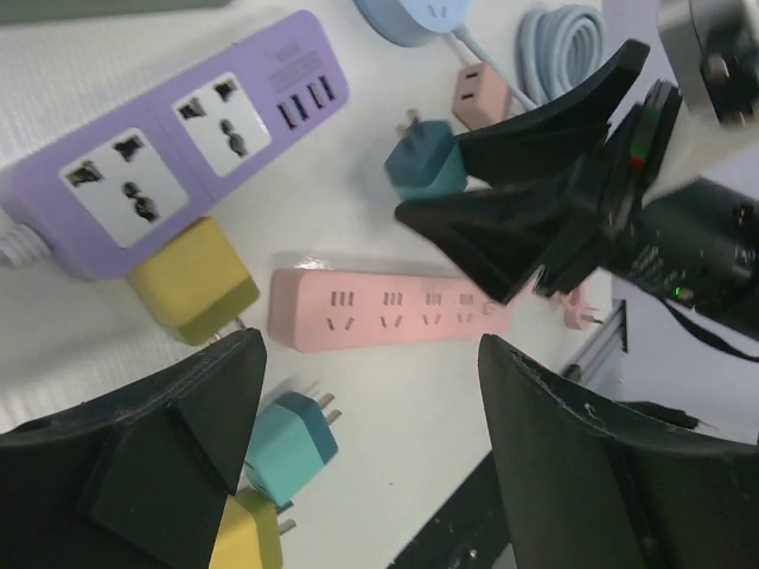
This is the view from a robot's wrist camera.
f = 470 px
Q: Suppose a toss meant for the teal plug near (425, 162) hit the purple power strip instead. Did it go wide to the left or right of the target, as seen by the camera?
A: left
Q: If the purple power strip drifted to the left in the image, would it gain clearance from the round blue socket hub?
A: yes
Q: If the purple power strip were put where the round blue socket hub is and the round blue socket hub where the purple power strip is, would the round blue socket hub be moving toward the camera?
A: yes
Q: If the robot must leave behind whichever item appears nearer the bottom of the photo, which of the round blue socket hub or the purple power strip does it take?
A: the round blue socket hub
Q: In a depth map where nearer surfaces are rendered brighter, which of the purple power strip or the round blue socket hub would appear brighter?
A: the purple power strip
